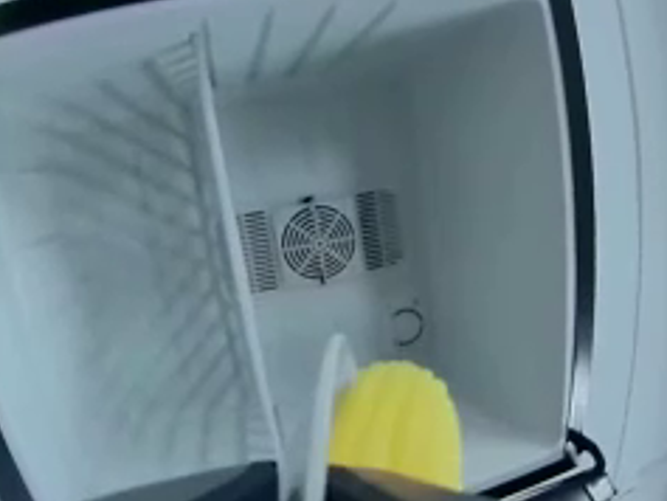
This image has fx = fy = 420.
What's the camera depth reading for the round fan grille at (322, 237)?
Around 45.3cm.

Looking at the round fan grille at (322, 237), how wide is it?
The round fan grille at (322, 237): about 8.0cm.

